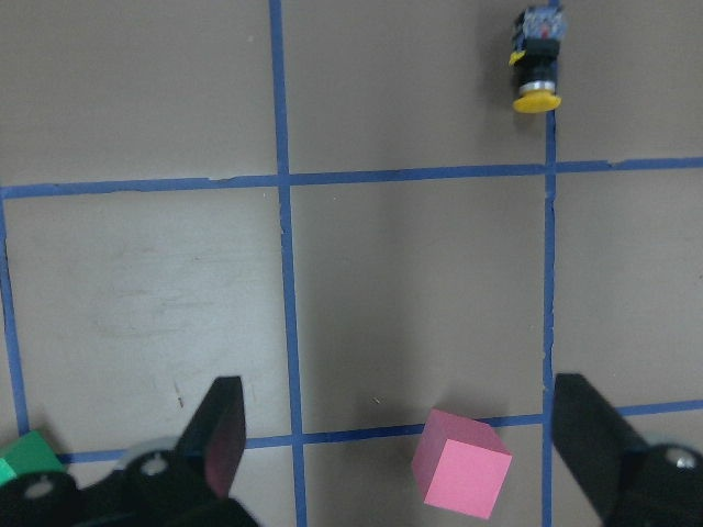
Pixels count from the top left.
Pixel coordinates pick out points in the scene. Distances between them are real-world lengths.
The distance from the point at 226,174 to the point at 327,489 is 12 in.
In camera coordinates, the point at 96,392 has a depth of 18 in.
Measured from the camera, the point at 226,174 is 17 in away.
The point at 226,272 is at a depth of 18 in.
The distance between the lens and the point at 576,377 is 5 in.
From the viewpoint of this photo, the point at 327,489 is 19 in away.
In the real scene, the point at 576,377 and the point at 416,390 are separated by 14 in, point to point.
